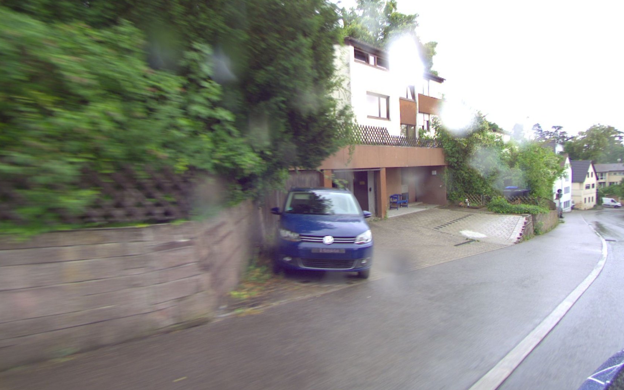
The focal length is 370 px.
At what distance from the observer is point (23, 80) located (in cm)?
323

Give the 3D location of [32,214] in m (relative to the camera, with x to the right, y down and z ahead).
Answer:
(-2.32, 0.16, 3.00)

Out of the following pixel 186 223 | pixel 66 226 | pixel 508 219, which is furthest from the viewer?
pixel 508 219

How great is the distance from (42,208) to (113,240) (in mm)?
622

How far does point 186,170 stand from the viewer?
3924 mm

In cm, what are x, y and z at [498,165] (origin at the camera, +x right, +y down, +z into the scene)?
(1095, -169, 2176)

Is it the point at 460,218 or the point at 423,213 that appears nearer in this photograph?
the point at 460,218

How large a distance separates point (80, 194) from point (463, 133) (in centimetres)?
2117

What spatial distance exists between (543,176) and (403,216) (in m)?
13.1

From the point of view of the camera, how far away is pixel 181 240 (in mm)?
3821

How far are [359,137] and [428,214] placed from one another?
529 cm

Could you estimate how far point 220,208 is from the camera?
5340mm

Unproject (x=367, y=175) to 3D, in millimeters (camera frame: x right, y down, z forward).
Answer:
(2592, -884, 17089)

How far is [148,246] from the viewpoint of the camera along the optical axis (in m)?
3.60

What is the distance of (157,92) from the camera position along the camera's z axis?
13.1 feet

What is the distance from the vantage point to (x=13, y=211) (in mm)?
2967

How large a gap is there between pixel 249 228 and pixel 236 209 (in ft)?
3.95

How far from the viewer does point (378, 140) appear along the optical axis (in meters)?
16.1

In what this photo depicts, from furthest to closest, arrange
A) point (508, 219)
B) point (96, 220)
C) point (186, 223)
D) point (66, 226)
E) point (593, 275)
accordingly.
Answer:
point (508, 219) → point (593, 275) → point (186, 223) → point (96, 220) → point (66, 226)

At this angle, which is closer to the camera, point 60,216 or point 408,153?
point 60,216

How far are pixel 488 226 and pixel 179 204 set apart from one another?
48.5ft

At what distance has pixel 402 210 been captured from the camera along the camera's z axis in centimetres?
1884

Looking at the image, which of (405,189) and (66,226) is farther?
(405,189)
